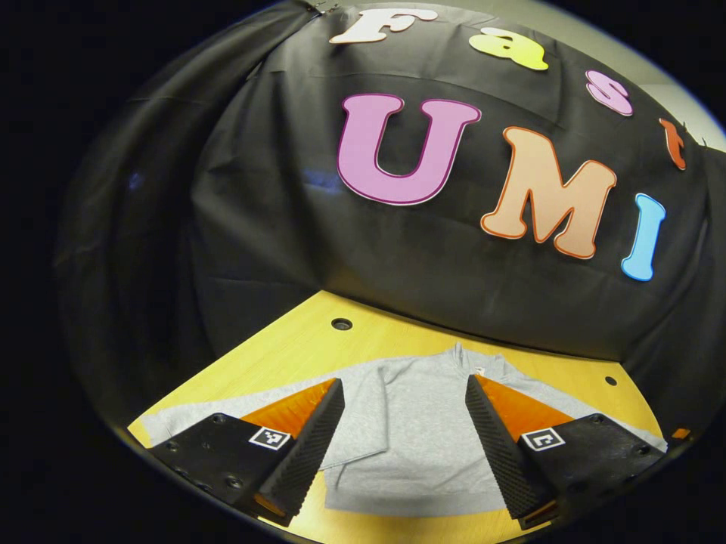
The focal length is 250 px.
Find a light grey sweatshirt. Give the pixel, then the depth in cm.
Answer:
(408, 431), 28.5 cm

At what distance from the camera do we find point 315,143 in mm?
511

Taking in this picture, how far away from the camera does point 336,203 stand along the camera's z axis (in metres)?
0.56

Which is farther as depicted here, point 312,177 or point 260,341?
point 312,177

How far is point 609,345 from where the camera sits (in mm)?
418

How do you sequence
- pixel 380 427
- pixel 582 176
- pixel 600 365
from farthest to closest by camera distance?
pixel 600 365 → pixel 582 176 → pixel 380 427

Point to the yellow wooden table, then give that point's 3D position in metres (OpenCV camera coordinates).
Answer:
(287, 355), at (-0.148, 0.174, 0.418)

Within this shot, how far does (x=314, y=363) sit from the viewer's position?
41.3 centimetres

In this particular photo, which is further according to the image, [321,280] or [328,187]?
[321,280]

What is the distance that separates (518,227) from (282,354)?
0.57m

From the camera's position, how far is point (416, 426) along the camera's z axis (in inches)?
11.55

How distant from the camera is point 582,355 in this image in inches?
18.31

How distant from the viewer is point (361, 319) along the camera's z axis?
0.58 meters

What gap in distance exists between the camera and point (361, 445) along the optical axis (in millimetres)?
251

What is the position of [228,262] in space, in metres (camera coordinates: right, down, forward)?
(-0.382, -0.032, 0.610)

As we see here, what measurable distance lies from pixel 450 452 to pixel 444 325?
386 mm

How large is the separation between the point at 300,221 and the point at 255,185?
0.17m

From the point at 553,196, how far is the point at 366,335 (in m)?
0.55

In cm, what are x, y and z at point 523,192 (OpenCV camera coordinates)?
(33.2, -20.0, 40.7)
